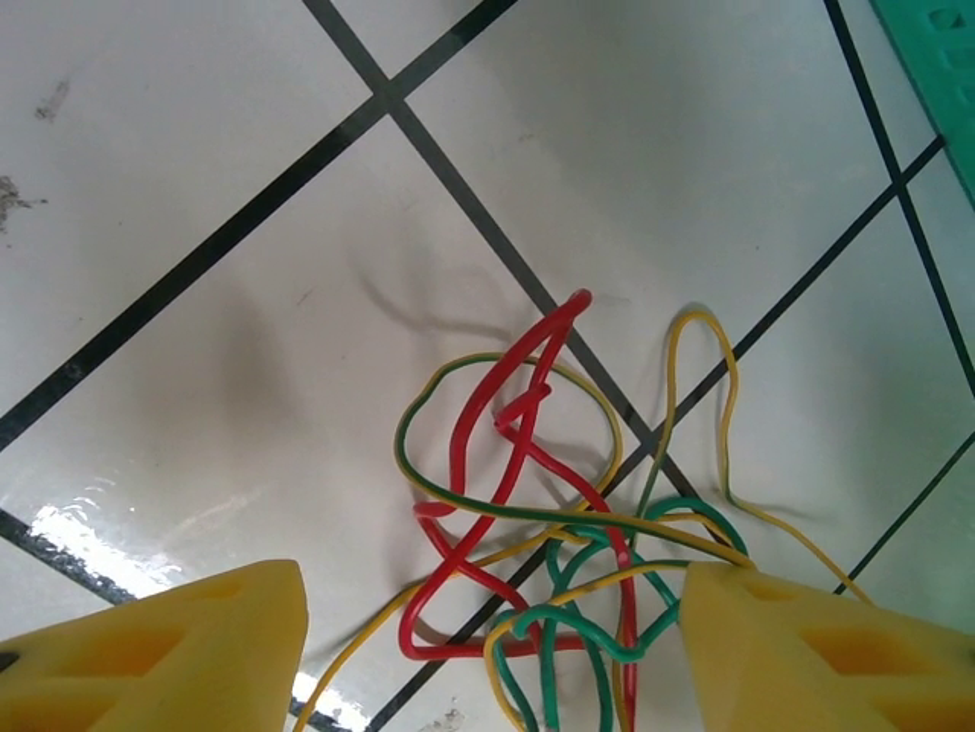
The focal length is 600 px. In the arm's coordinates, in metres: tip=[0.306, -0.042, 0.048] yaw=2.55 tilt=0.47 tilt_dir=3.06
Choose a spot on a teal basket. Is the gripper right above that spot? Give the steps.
Teal basket: at (933, 31)
Where the gripper would land: (420, 492)
Error right in the picture ≈ 0.119 m
Error up in the picture ≈ 0.098 m
Picture right, in the arm's axes = (cos(yaw), sin(yaw)) = (cos(2.55), sin(2.55)) = (-0.830, 0.558)
Picture up, in the arm's axes = (-sin(yaw), cos(yaw)) = (-0.558, -0.830)
Move = error right × picture right + error up × picture up = 0.119 × (-0.830, 0.558) + 0.098 × (-0.558, -0.830) = (-0.153, -0.015) m
Goal = tip + move = (0.306, -0.042) + (-0.153, -0.015) = (0.153, -0.057) m
Length of the move = √((-0.153)² + (-0.015)²) = 0.154 m
Lined up (within 0.02 m)? 0.154 ≥ 0.02, so no
